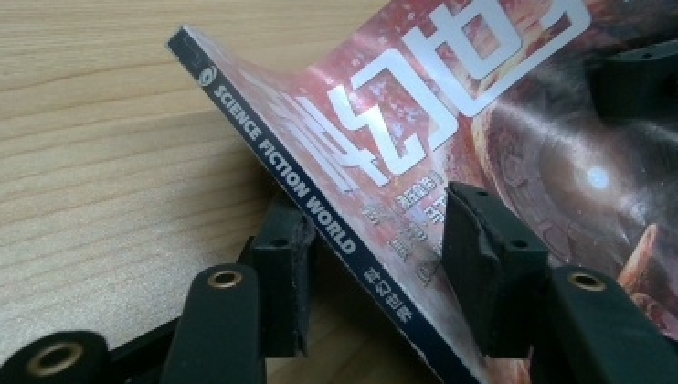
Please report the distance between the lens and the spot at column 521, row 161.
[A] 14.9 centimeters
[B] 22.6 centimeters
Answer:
A
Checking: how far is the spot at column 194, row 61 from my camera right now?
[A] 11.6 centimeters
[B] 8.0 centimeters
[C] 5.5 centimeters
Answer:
B
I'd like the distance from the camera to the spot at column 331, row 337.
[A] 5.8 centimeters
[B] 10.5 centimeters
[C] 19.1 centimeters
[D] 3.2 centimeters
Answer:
B
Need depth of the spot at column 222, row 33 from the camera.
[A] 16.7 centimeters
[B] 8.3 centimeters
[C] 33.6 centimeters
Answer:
A
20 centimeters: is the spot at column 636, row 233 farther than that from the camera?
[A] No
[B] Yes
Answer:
A
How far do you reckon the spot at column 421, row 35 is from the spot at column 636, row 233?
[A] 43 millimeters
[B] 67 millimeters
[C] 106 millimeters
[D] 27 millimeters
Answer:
C
